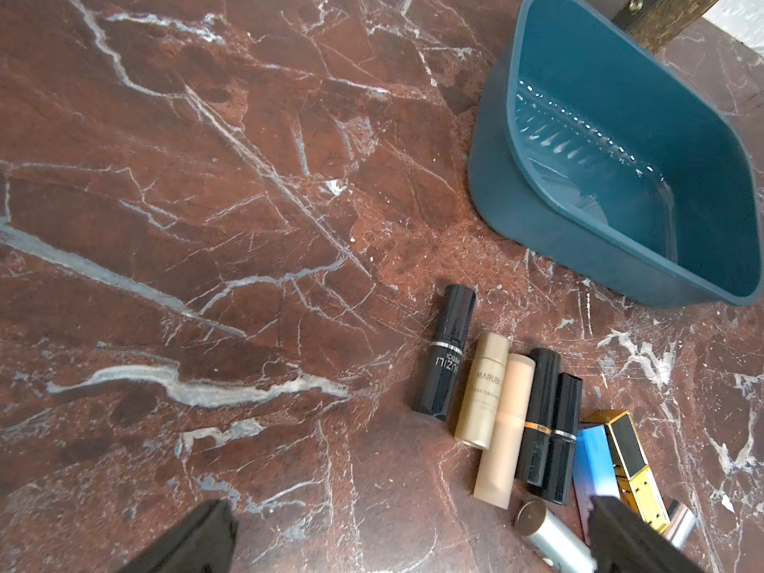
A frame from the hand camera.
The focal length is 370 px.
Is the target, the dark teal storage box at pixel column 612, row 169, left or right of where the fingers are?
1) left
2) right
2
Give the up/down error between the gripper's forward axis and the dark teal storage box, measured in the wrist camera view.
1) 43 millimeters down
2) 43 millimeters up
2
Q: lateral offset of the lipstick at pixel column 459, row 296 from the end effector's fingertips.
1) 31 millimeters to the right
2) 31 millimeters to the left
1
